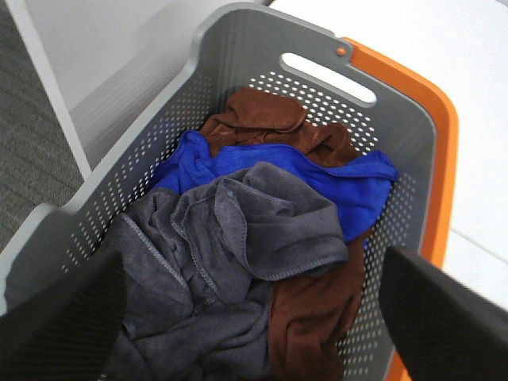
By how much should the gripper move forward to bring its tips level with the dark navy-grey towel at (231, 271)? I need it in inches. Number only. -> 8.5
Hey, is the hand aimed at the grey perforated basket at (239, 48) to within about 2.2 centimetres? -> No
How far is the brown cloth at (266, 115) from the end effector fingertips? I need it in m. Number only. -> 0.370
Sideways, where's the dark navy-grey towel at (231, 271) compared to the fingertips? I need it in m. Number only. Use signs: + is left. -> 0.017
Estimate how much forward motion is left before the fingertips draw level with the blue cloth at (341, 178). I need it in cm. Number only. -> 31.3
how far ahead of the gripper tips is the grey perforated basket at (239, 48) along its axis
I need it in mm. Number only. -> 369
